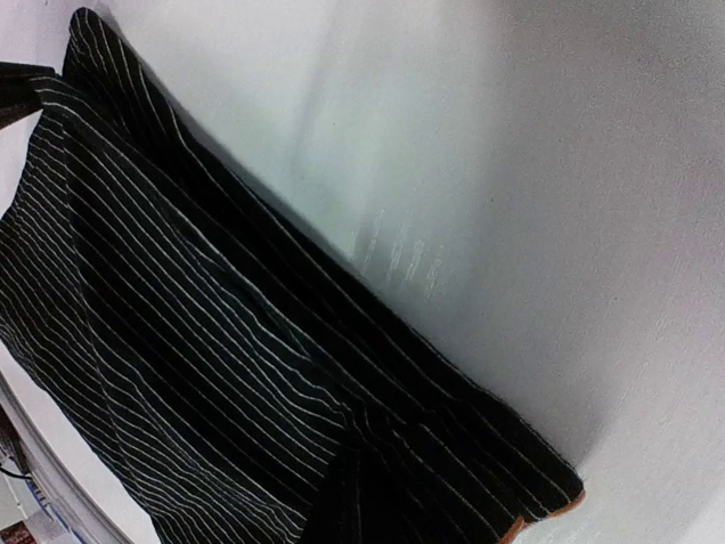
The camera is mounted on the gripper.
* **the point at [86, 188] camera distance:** 0.113 m
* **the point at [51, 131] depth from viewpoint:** 0.127 m
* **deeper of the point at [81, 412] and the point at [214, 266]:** the point at [81, 412]
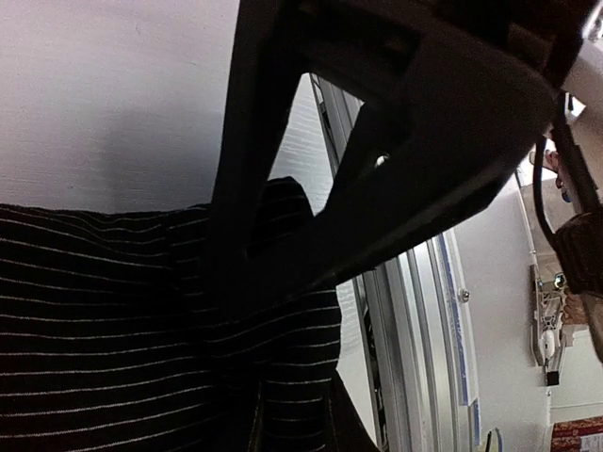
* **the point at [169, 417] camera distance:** 0.081 m
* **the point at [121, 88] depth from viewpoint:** 0.109 m
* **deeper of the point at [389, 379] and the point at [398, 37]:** the point at [389, 379]
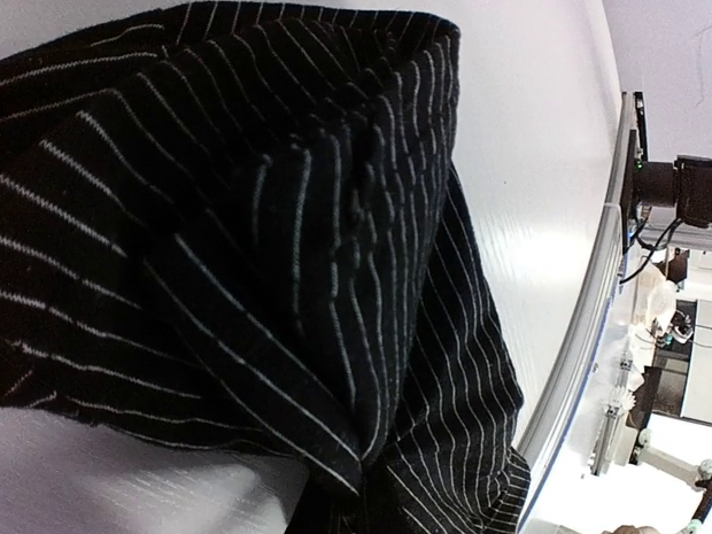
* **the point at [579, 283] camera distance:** 0.303 m
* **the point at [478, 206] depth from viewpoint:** 0.149 m
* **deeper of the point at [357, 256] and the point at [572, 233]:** the point at [572, 233]
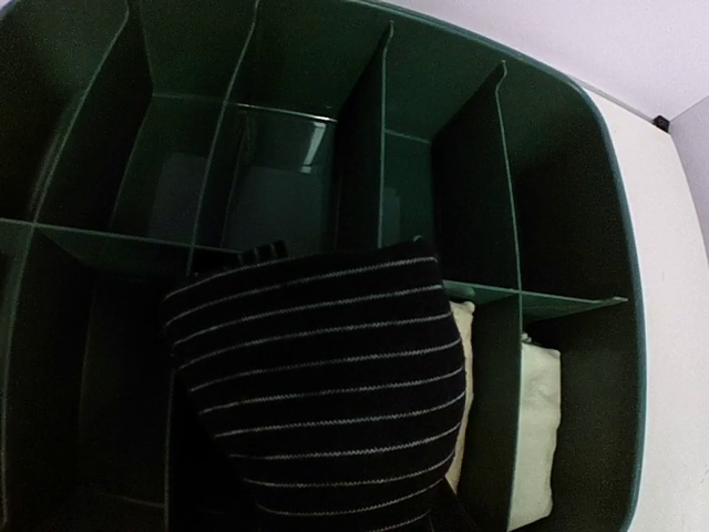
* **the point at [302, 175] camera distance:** 0.203 m
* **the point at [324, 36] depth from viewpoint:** 0.160 m
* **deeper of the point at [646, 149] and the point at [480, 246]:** the point at [646, 149]
